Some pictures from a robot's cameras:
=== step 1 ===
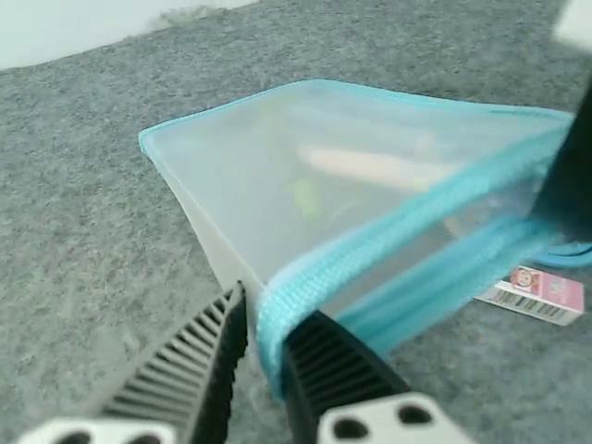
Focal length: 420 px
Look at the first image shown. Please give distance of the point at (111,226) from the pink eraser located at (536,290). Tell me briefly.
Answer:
About 22cm apart.
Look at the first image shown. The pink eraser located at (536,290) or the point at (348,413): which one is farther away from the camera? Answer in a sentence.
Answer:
I think the pink eraser located at (536,290).
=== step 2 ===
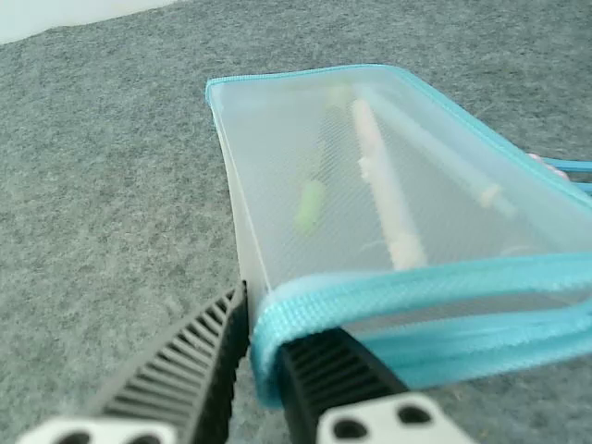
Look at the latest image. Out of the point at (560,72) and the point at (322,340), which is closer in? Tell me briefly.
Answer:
the point at (322,340)
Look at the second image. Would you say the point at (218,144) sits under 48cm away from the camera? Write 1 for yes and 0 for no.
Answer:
1
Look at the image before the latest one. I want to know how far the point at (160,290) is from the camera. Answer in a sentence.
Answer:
It's roughly 21cm from the lens.
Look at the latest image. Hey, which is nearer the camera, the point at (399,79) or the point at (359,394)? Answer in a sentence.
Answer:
The point at (359,394) sits closer.
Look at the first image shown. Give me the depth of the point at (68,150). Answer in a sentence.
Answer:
It's roughly 28cm from the lens.
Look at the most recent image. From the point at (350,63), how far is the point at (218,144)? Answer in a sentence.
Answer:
The distance is about 11cm.
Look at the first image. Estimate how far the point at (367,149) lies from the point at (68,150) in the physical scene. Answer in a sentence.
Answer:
They're about 20cm apart.
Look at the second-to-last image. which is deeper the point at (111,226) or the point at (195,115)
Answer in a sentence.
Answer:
The point at (195,115) is deeper.
